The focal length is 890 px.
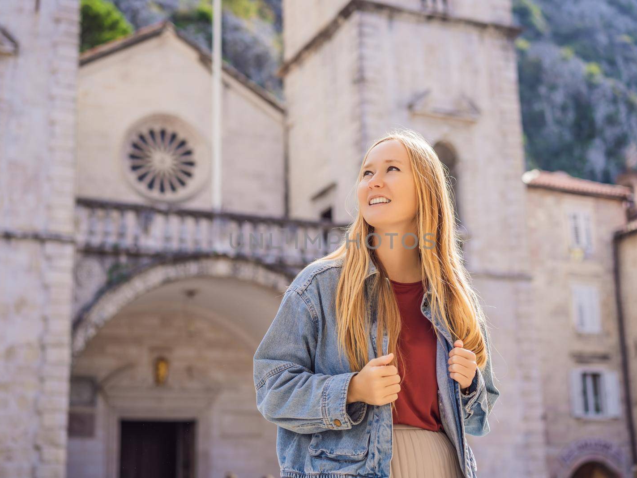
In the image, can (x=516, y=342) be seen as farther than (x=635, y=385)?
No

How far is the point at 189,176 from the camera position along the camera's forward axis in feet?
61.9

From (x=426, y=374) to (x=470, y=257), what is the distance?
15138mm

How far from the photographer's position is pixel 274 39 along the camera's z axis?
1737 inches

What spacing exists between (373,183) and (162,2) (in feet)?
138

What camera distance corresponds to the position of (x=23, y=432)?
13.1m

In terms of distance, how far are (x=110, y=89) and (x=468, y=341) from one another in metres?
16.9

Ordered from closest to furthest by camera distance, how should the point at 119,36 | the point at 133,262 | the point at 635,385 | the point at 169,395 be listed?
1. the point at 133,262
2. the point at 169,395
3. the point at 635,385
4. the point at 119,36

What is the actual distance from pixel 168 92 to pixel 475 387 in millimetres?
17171

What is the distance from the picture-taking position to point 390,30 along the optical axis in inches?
685

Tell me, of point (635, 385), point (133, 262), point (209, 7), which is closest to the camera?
point (133, 262)

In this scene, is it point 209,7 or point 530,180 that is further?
point 209,7

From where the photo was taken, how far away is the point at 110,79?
18436 mm

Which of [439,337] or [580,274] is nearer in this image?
[439,337]

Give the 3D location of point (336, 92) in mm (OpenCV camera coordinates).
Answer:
(369, -2940, 17934)

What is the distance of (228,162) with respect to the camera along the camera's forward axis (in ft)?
63.5

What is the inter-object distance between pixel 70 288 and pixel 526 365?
8669 mm

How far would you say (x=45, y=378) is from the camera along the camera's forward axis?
13433 mm

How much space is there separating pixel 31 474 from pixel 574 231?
1428 cm

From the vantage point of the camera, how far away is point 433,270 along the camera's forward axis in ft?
8.27

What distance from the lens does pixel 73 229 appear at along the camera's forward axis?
14188 mm

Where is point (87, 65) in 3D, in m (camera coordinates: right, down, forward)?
(-4.68, -3.50, 18.11)

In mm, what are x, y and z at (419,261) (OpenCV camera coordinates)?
(302, 67, 2660)
